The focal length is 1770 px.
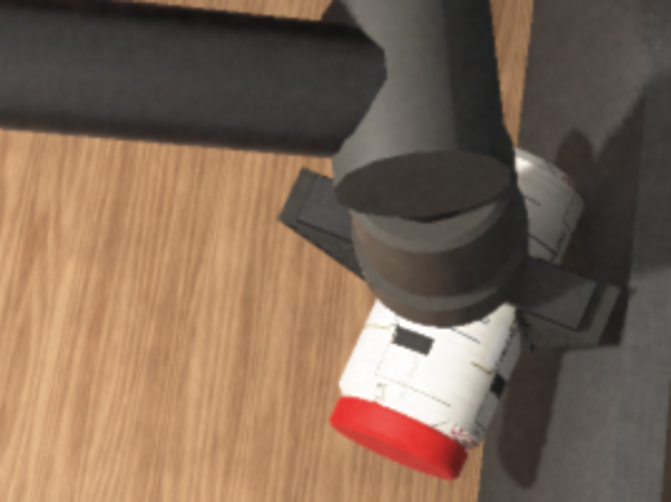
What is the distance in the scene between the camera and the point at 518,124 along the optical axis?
1.138 m

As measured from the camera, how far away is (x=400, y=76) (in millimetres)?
559

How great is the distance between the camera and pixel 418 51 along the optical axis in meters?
0.562

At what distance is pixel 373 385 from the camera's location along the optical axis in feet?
2.696
